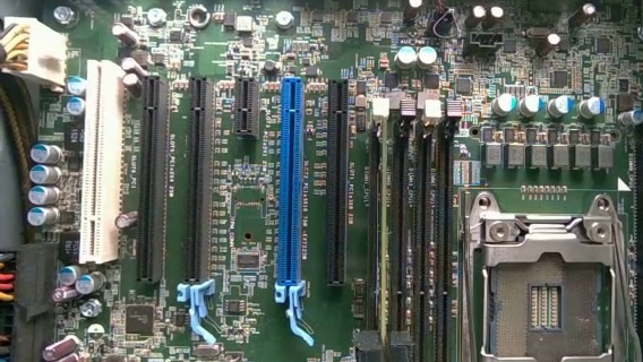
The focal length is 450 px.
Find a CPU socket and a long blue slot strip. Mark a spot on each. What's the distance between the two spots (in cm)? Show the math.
CPU socket: pixel (545, 300), depth ≈ 20.3 cm
Long blue slot strip: pixel (291, 192), depth ≈ 19.8 cm
Offset in the image plane ≈ 12.5 cm
Depth offset = 20.3 − 19.8 = 0.5 cm
Total distance = √(offset in the image plane² + depth offset²) = √(12.5² + 0.5²) = 12.5 cm
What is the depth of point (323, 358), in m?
0.201
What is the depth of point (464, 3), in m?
0.209
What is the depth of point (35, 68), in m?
0.183
